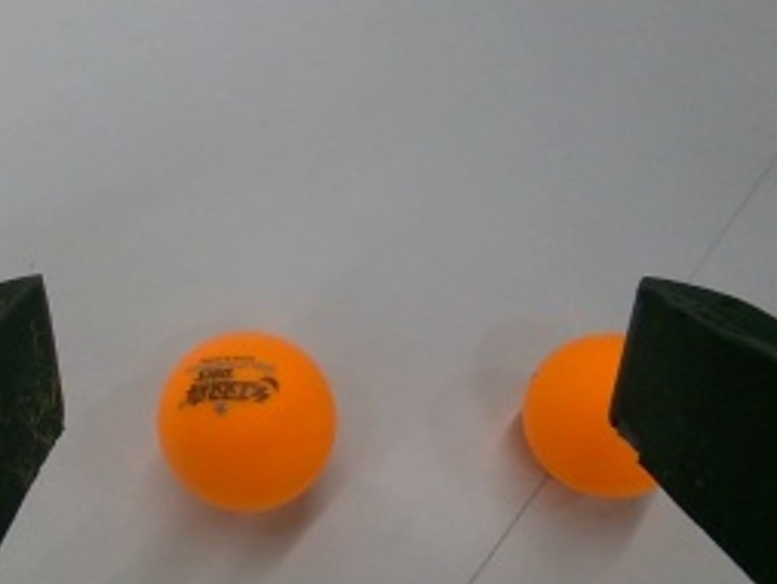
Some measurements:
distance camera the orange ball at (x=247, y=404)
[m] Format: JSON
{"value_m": 0.131}
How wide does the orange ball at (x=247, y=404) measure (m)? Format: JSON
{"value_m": 0.037}
